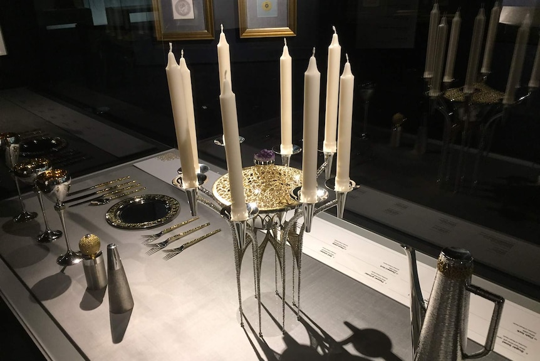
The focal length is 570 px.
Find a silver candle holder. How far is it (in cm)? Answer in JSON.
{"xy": [269, 220], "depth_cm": 100.3}
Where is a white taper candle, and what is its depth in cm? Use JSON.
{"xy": [310, 132], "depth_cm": 87.7}
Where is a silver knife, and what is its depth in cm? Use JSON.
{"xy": [99, 191], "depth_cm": 163.6}
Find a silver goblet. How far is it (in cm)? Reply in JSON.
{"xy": [58, 196], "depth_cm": 131.0}
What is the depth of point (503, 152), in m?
1.15
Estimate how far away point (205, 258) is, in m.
1.32
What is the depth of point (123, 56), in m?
1.75
